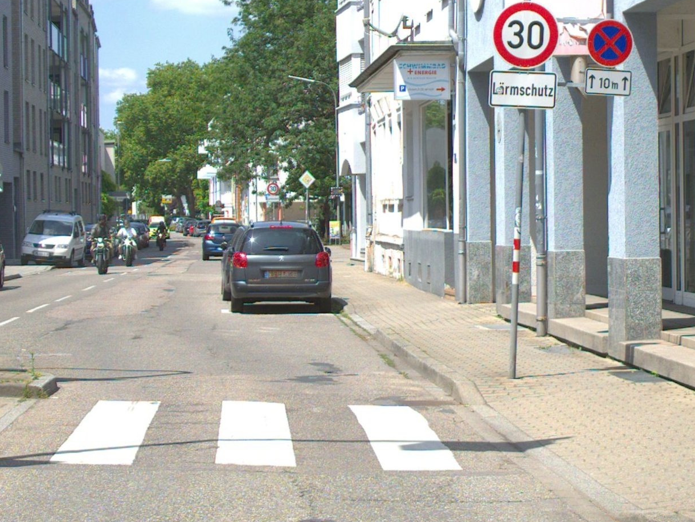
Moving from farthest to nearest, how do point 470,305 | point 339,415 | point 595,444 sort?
1. point 470,305
2. point 339,415
3. point 595,444

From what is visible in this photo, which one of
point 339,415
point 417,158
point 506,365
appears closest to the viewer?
point 339,415

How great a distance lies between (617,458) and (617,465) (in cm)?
34

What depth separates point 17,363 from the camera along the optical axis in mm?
20011

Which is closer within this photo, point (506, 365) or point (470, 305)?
point (506, 365)

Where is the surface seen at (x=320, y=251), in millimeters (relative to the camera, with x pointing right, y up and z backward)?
(-439, 153, -31811)

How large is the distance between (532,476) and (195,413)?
4046 mm

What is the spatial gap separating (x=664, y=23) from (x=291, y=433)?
22.5ft

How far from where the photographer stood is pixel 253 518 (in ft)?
33.2

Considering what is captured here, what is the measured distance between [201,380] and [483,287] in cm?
1308

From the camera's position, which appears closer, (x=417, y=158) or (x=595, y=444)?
(x=595, y=444)

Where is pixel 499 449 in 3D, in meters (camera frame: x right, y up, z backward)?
(1.05, -1.29, -13.47)

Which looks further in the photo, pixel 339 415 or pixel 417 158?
pixel 417 158

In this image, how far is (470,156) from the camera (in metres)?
31.6

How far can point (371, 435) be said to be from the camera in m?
14.0

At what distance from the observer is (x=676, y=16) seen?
18917 millimetres

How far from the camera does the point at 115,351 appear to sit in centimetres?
2232

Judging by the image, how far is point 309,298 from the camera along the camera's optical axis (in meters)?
32.5

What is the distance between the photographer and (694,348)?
17.9m

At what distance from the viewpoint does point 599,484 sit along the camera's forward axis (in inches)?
458

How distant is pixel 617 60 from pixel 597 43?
6.67ft

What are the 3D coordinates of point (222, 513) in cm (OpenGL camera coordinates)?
(-65, -130, -1013)

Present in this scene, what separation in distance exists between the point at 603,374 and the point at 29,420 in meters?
5.80
